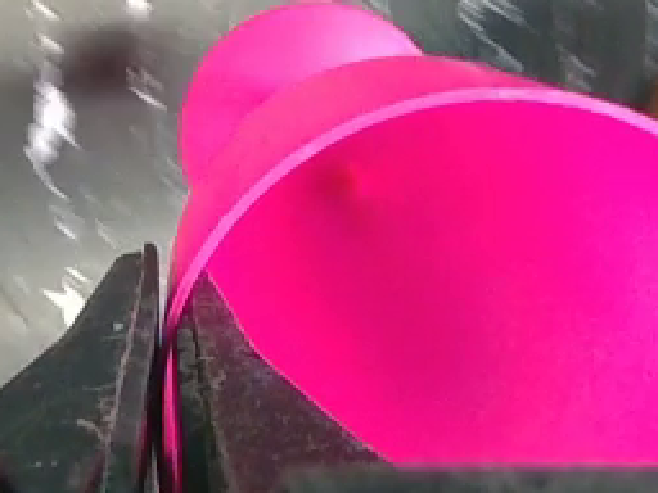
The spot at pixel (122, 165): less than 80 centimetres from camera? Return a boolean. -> True
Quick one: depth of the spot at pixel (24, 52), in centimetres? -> About 34.7 centimetres.
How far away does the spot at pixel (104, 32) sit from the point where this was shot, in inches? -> That's 14.1 inches.
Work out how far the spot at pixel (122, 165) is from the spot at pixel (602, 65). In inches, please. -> Close to 8.7 inches.
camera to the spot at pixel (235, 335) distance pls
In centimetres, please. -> Its depth is about 11.2 centimetres.
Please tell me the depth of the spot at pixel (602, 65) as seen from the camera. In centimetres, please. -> That's 46.1 centimetres.
